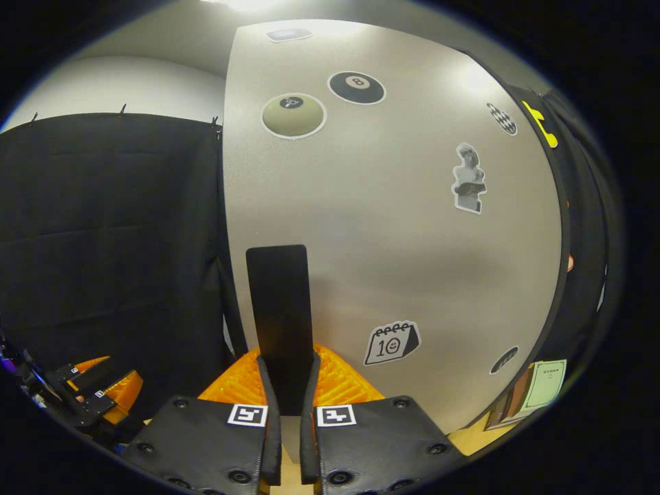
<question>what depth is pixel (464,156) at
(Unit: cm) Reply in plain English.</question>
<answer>The camera is 13.4 cm from pixel (464,156).</answer>
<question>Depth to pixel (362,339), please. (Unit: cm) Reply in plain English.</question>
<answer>It's 14.6 cm away.</answer>
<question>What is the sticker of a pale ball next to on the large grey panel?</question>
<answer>It is next to the sticker of a black eight ball.</answer>
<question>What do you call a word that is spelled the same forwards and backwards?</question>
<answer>A palindrome</answer>
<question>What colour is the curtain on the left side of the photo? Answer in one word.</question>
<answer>Black</answer>
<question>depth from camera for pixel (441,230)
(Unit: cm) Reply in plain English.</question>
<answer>I'd estimate 13.8 cm.</answer>
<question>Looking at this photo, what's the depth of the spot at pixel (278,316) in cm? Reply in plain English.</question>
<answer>Close to 10.7 cm.</answer>
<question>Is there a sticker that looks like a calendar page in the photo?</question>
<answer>Yes, there is.</answer>
